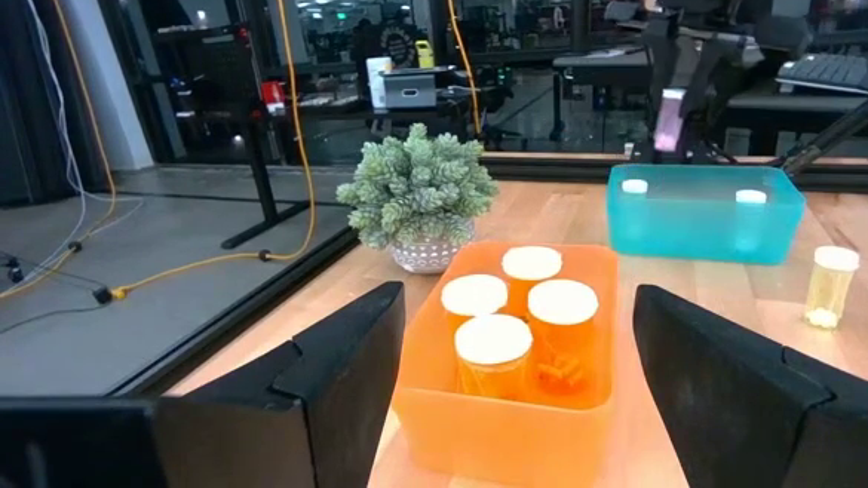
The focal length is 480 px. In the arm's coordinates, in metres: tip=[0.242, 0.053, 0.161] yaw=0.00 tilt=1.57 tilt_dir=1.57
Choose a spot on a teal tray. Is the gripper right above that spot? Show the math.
Teal tray: pixel (684, 220)
Where the gripper would land: below the picture
Error right in the picture ≈ 0.191 m
Error up in the picture ≈ 0.362 m
Picture right, in the arm's axes = (cos(yaw), sin(yaw)) = (cos(0.00), sin(0.00)) = (1.000, 0.000)
Picture up, in the arm's axes = (-sin(yaw), cos(yaw)) = (0.000, 1.000)
Move = error right × picture right + error up × picture up = 0.191 × (1.000, 0.000) + 0.362 × (0.000, 1.000) = (0.191, 0.362) m
New position = tip + move = (0.242, 0.053) + (0.191, 0.362) = (0.433, 0.415) m
Length of the move = √(0.191² + 0.362²) = 0.409 m
Lined up (within 0.02 m)? 0.409 ≥ 0.02, so no
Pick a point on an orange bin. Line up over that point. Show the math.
Orange bin: pixel (509, 442)
Where the gripper would land: below the picture
Error right in the picture ≈ -0.001 m
Error up in the picture ≈ 0.100 m
Picture right, in the arm's axes = (cos(yaw), sin(yaw)) = (cos(0.00), sin(0.00)) = (1.000, 0.000)
Picture up, in the arm's axes = (-sin(yaw), cos(yaw)) = (0.000, 1.000)
Move = error right × picture right + error up × picture up = -0.001 × (1.000, 0.000) + 0.100 × (0.000, 1.000) = (-0.001, 0.100) m
New position = tip + move = (0.242, 0.053) + (-0.001, 0.100) = (0.241, 0.153) m
Length of the move = √((-0.001)² + 0.100²) = 0.100 m
Already lined up (within 0.02 m)? 0.100 ≥ 0.02, so no
